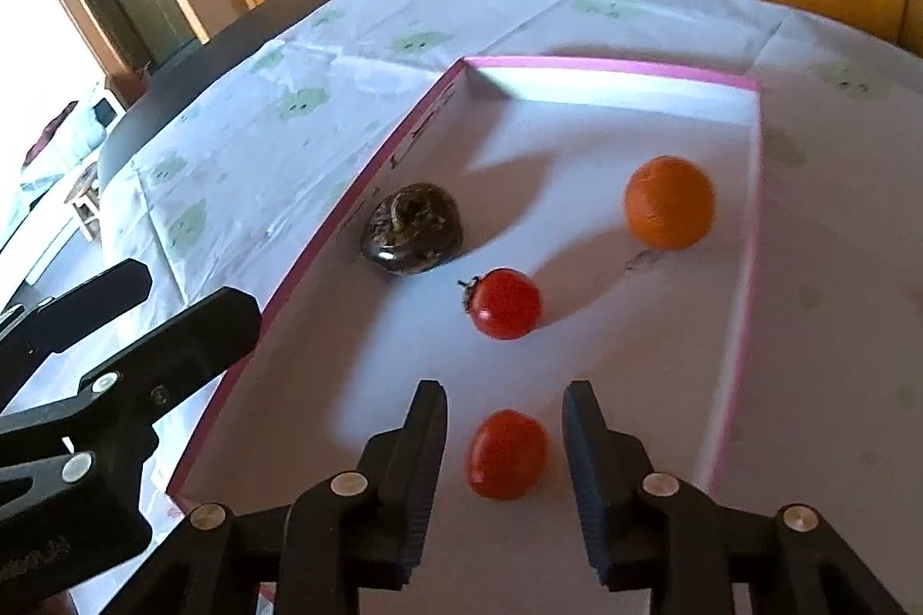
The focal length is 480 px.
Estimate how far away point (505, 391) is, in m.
0.177
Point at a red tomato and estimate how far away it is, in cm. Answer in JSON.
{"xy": [507, 455], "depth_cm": 14.2}
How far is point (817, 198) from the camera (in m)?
0.200
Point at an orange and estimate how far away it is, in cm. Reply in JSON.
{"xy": [670, 197], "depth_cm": 17.5}
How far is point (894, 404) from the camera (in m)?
0.137
